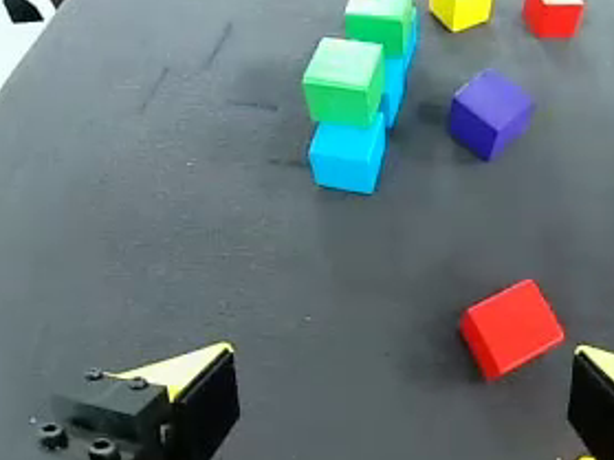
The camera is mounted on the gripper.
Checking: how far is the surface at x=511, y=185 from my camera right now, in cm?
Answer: It's roughly 22.2 cm from the lens.
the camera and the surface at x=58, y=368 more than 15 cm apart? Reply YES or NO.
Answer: YES.
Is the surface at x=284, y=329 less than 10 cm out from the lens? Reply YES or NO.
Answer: NO.
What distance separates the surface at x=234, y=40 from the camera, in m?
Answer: Estimated at 0.303 m.
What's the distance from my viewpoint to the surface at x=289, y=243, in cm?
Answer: Maybe 23.2 cm.
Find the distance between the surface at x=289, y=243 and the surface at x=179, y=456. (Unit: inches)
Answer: Approximately 6.2 in.
